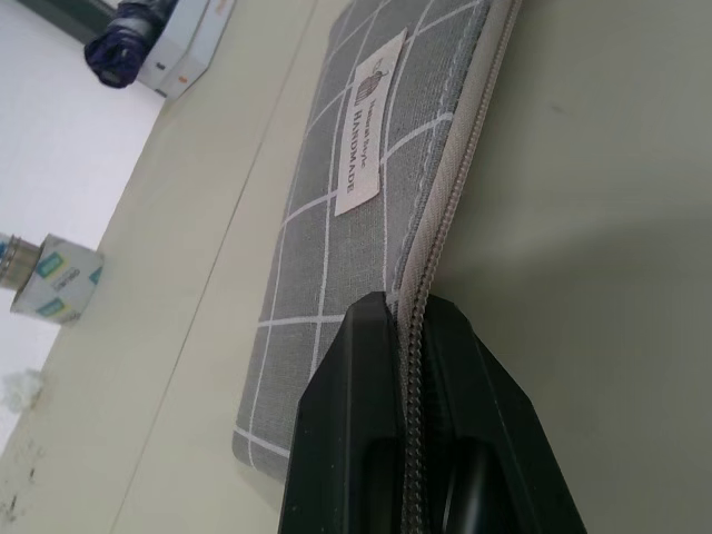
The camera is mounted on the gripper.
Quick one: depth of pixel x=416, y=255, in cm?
approximately 8.4 cm
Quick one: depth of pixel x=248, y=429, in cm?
approximately 15.4 cm
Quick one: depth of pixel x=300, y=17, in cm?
approximately 35.8 cm
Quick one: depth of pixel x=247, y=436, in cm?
approximately 15.3 cm
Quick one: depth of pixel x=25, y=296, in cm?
approximately 48.6 cm
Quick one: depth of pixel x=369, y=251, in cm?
approximately 11.7 cm
